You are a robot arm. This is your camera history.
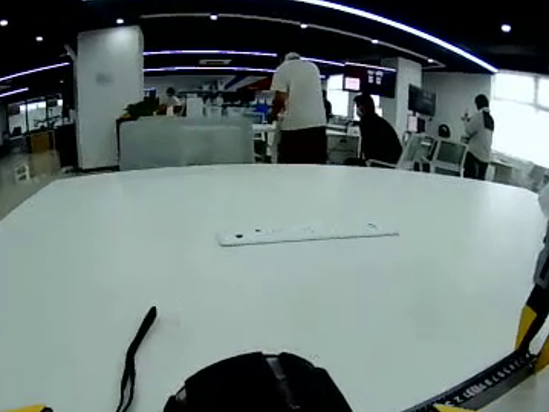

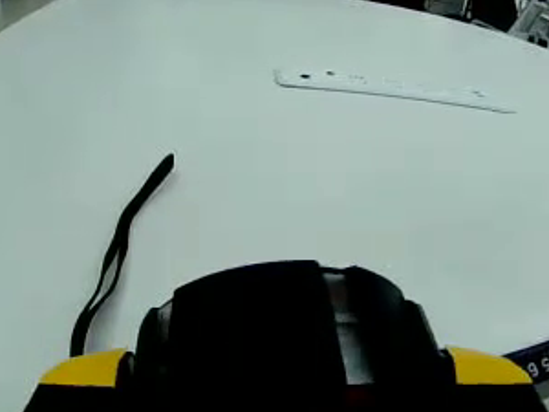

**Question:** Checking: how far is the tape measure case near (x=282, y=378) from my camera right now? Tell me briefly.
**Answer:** The depth is 0.07m.

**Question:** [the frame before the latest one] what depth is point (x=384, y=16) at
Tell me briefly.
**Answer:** 4.07m or so.

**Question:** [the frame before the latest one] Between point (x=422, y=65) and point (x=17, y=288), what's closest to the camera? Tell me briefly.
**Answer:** Point (x=17, y=288), I think.

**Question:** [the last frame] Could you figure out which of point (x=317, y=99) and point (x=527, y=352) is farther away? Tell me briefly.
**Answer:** Probably point (x=317, y=99).

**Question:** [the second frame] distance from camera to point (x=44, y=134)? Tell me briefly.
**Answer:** Somewhere near 0.26m.

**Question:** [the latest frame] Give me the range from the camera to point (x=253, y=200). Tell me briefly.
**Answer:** Its depth is about 0.23m.

